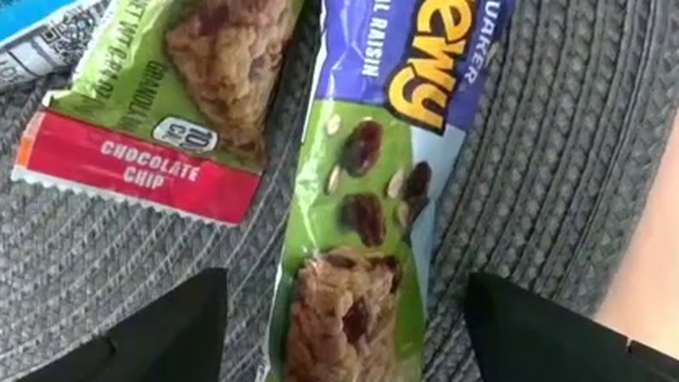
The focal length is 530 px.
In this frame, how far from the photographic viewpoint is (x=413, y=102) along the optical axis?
8.9 centimetres

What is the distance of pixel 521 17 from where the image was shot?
0.350ft

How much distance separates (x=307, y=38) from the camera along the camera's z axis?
10.9cm

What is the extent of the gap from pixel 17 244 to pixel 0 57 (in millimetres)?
41

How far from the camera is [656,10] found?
105 mm

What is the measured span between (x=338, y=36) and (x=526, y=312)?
0.178 ft

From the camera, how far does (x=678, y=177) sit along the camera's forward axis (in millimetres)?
113

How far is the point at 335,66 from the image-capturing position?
8.9cm

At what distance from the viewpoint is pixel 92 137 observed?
0.090 metres

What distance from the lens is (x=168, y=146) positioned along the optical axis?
0.096 m

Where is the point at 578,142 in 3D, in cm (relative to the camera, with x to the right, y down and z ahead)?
(4.8, -1.0, 10.9)

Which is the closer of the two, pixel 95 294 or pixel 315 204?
pixel 315 204

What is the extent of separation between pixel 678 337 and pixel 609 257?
0.025m

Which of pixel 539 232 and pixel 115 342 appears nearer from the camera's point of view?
pixel 115 342

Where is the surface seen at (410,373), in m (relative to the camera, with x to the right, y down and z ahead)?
(0.013, 0.033, 0.096)

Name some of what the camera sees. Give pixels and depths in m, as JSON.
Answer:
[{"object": "purple-and-green wrapped granola bar", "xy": [364, 188], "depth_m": 0.088}, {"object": "green wrapped granola bar", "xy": [191, 56], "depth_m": 0.090}]

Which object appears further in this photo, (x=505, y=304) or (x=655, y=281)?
(x=655, y=281)

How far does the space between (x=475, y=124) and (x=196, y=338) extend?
2.69 inches
